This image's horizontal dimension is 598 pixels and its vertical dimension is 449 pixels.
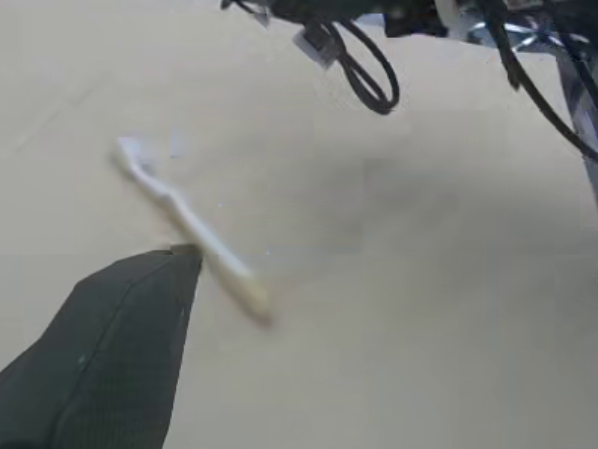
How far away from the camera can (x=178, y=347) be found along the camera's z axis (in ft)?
0.300

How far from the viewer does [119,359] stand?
0.232 ft

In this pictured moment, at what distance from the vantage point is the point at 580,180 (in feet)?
1.386

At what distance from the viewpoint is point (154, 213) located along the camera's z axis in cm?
37.6

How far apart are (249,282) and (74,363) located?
26.6 cm

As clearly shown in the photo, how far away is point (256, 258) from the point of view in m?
0.346

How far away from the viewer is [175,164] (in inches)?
16.35

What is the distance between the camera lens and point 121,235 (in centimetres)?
35.9

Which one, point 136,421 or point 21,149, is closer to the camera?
point 136,421

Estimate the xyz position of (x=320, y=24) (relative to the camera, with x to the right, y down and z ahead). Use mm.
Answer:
(13, -118, 353)

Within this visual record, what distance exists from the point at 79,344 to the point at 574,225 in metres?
0.377

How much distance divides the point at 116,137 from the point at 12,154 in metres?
0.067

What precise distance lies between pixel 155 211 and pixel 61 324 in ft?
1.019

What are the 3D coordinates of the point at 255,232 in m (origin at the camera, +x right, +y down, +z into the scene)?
(-0.026, 0.005, 0.364)

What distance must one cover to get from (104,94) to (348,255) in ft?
0.853

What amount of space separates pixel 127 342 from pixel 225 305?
9.73 inches

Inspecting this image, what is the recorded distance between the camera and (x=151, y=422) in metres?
0.079

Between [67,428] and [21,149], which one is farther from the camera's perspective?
[21,149]

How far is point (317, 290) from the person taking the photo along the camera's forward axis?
12.93 inches

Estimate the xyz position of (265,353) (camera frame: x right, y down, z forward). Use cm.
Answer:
(-1.6, 6.3, 29.4)
